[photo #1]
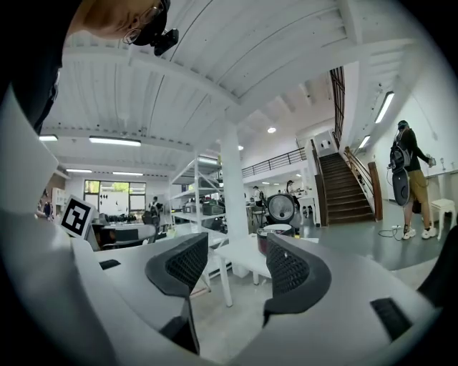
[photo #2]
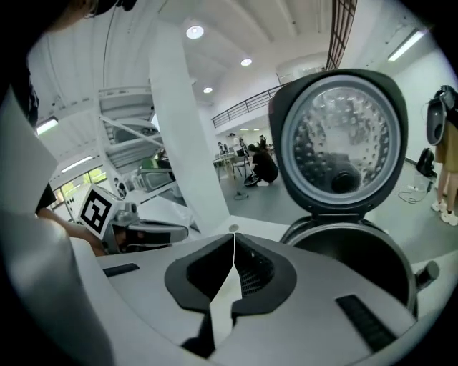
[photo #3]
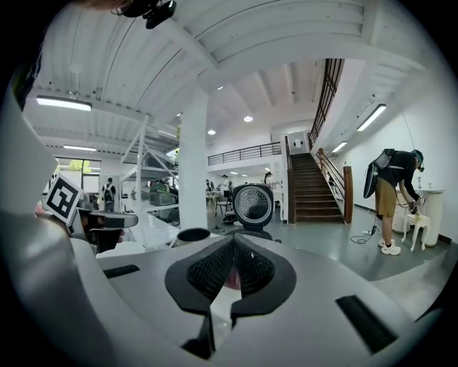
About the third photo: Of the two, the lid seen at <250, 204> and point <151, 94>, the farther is point <151, 94>.
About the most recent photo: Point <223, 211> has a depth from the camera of 12.1 ft.
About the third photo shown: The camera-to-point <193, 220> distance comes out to 3.7 ft.
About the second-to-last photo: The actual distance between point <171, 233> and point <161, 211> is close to 5.4 ft.
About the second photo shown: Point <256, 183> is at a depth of 7.6 ft.
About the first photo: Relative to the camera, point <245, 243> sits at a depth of 3.4 ft.
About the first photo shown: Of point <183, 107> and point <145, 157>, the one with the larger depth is point <145, 157>.
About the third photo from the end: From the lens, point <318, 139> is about 16.5 ft away.
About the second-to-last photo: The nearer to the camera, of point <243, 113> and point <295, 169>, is point <295, 169>.
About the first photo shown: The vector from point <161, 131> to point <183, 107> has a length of 3.1 ft.
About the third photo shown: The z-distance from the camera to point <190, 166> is 3.8 ft.
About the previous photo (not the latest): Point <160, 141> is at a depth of 2.5 ft.
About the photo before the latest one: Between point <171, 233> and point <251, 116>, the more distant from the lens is point <251, 116>.
